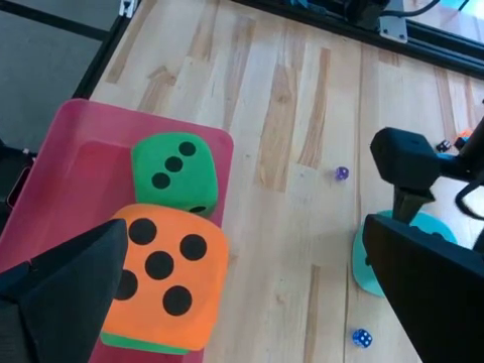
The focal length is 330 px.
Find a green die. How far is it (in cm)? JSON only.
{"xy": [175, 173], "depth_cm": 31.0}
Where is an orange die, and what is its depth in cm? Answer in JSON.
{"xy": [161, 277], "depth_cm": 19.3}
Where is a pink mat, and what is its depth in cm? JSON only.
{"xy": [74, 172], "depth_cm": 37.6}
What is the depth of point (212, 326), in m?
0.195
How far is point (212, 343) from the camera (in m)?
0.329
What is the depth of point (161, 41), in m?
0.487
